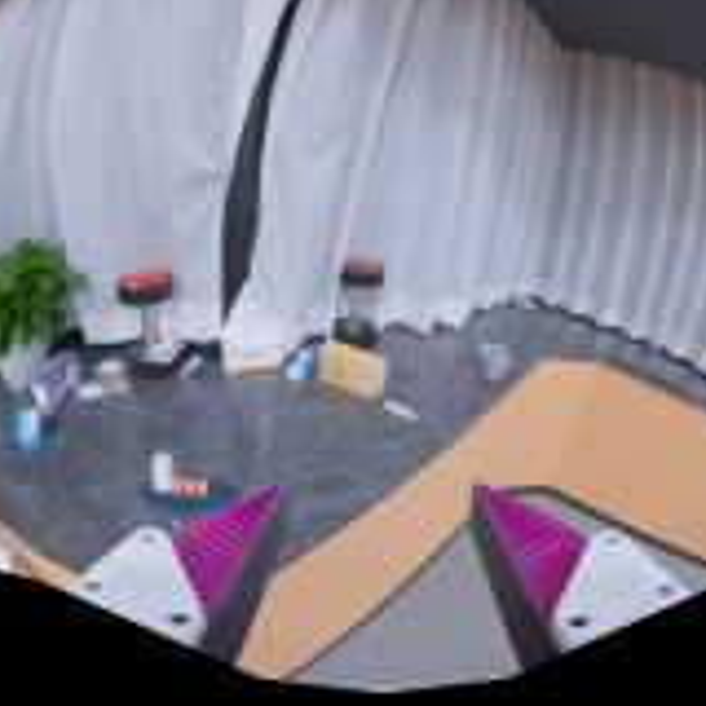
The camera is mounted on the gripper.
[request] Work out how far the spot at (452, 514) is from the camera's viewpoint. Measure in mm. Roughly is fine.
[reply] 1375 millimetres
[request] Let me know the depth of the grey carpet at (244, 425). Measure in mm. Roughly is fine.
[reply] 862 millimetres
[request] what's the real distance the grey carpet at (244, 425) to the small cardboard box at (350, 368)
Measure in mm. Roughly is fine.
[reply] 316 millimetres
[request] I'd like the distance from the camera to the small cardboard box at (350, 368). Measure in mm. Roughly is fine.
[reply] 1015 millimetres
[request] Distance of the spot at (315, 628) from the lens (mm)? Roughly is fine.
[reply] 909 millimetres
